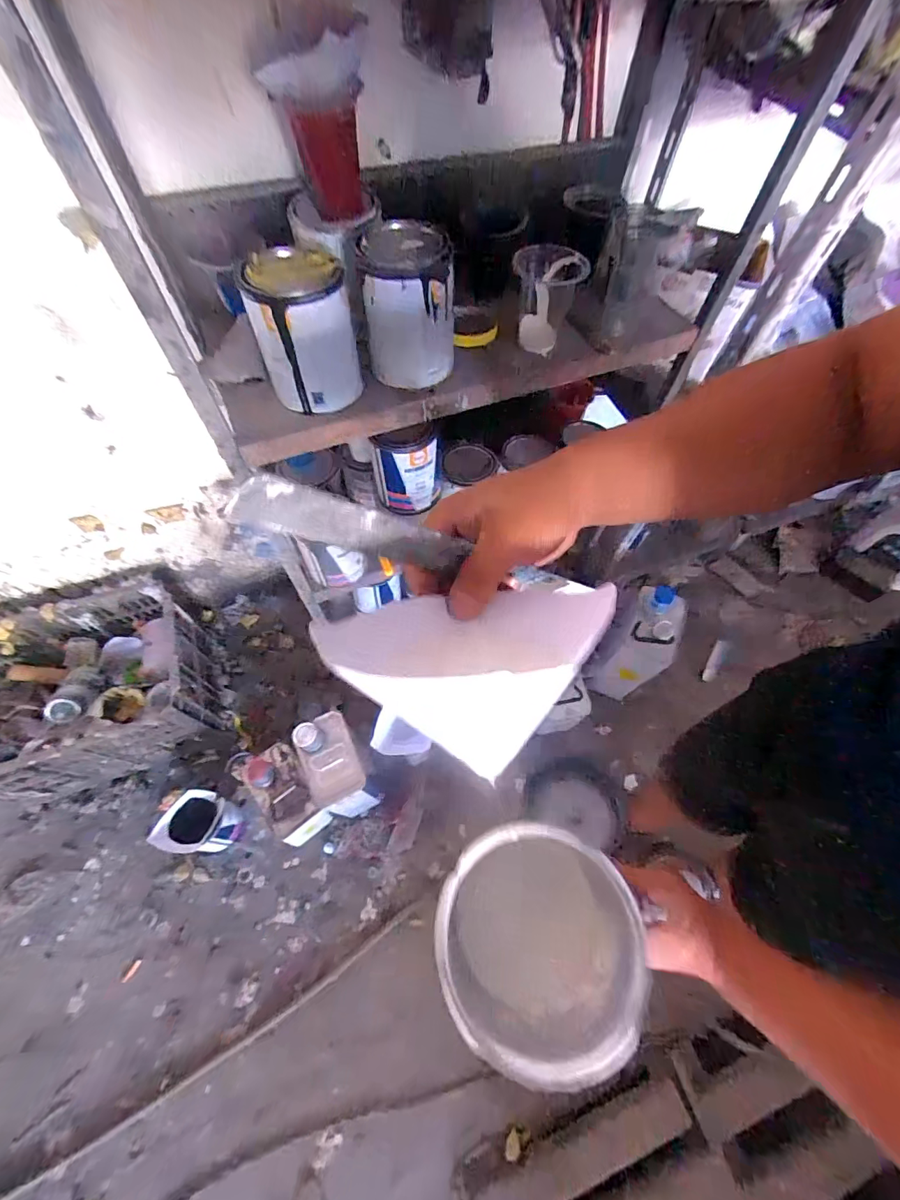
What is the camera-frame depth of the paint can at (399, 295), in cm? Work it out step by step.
Edge pixels: (405, 219), (405, 391)
Physical span parallel to the image plane: about 19.5 cm
Span in pixels = 391 - 219 = 172 px
Focal length: about 440 px
Distance from the camera = focal length * physical span / span in pixels = 440 * 19.5 / 172 = 49.9 cm
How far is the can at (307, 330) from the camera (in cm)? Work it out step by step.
Edge pixels: (284, 246), (317, 415)
Physical span parallel to the image plane: about 19.0 cm
Span in pixels = sqrt((317 - 284)^2 + (415 - 246)^2) = 172 px
Distance from the camera = focal length * physical span / span in pixels = 440 * 19.0 / 172 = 48.6 cm
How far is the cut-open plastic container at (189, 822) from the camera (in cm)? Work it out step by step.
Edge pixels: (152, 828), (243, 828)
Physical span parallel to the image plane: about 19.7 cm
Span in pixels = 243 - 152 = 91 px
Distance from the camera = focal length * physical span / span in pixels = 440 * 19.7 / 91 = 95.3 cm
